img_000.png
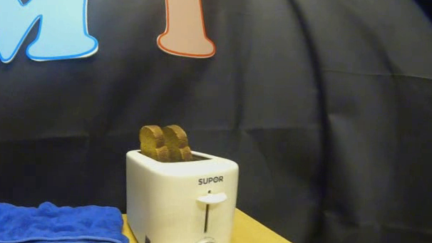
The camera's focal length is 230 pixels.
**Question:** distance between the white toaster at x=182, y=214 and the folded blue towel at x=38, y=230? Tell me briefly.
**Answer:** Just about 22.9 centimeters.

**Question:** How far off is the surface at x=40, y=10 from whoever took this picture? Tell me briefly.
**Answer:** Maybe 32.6 centimeters.

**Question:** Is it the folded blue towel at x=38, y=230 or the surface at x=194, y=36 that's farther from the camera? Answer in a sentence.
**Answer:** The surface at x=194, y=36 is deeper.

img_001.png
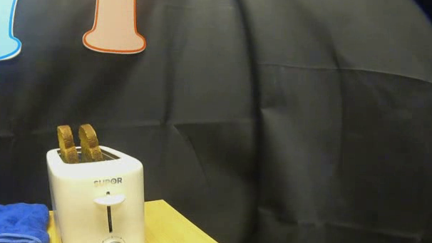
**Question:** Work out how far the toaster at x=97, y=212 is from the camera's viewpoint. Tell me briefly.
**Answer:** Close to 22.3 centimeters.

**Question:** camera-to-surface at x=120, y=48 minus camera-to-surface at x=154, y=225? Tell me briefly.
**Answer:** About 9.3 centimeters.

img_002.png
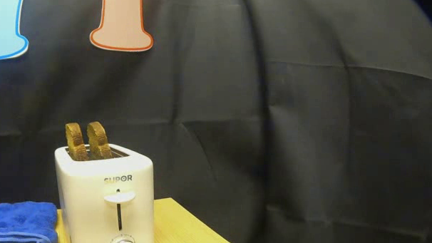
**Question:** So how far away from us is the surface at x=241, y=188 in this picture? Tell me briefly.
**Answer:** Looks like 54.0 centimeters.

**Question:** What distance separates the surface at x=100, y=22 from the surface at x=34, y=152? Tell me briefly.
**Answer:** About 35.8 centimeters, straight-line.

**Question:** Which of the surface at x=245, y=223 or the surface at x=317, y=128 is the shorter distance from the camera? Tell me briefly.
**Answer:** The surface at x=317, y=128, by the look of it.

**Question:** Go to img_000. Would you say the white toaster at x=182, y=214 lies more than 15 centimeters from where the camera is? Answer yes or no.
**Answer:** Yes.

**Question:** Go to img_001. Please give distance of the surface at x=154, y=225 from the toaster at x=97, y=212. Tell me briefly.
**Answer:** Estimated: 19.1 centimeters.

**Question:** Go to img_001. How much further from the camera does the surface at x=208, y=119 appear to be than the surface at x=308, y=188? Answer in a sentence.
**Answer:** It's 11.7 centimeters deeper.

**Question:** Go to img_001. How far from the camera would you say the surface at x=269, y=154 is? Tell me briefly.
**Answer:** Roughly 49.0 centimeters from the viewpoint.

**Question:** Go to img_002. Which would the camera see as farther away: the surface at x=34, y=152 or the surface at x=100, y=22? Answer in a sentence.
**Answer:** The surface at x=100, y=22 is deeper.

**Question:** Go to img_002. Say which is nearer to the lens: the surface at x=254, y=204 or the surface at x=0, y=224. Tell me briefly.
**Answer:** Looks like the surface at x=0, y=224.

